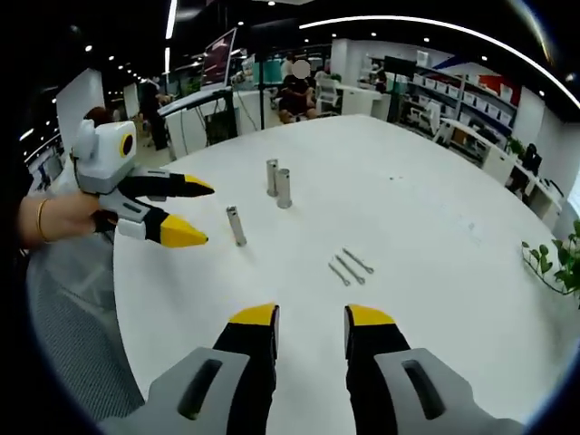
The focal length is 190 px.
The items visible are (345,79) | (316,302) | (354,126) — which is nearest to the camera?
(316,302)

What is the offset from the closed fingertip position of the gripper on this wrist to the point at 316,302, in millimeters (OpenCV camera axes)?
(13, 29, 78)

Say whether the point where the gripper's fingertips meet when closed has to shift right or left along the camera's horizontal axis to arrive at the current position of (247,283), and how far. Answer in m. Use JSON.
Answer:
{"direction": "left", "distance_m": 0.069}

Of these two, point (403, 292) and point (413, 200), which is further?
point (413, 200)

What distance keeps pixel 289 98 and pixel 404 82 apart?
2.860m

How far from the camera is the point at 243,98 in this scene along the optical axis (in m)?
1.643

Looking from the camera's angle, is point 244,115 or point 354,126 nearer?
point 354,126

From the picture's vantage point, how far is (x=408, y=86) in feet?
11.780

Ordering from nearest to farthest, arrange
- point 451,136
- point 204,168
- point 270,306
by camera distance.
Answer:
point 270,306 → point 204,168 → point 451,136

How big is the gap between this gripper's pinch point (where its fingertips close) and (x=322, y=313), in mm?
81

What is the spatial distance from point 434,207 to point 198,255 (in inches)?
17.40

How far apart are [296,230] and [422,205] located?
0.266 metres

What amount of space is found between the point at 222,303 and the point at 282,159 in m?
0.362

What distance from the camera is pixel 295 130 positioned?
624 mm

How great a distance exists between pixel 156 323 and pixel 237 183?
0.301m

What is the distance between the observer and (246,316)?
0.296ft

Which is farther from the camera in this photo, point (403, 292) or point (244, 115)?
point (244, 115)

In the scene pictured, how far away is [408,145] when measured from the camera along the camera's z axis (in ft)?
1.997

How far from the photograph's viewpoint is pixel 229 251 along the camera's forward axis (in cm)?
25.1

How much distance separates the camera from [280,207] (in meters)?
0.318

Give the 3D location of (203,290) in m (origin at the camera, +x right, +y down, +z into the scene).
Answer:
(-0.122, 0.085, 0.205)

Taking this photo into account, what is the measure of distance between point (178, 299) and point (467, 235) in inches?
19.61

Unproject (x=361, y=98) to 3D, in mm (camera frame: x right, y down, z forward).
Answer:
(1010, -2107, 2690)

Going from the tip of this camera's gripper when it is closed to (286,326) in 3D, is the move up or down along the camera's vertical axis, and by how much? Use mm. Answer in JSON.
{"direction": "down", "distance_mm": 49}

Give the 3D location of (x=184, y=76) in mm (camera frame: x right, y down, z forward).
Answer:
(-2618, -3230, 2736)

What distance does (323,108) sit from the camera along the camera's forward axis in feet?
10.887

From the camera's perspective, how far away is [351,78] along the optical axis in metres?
4.435
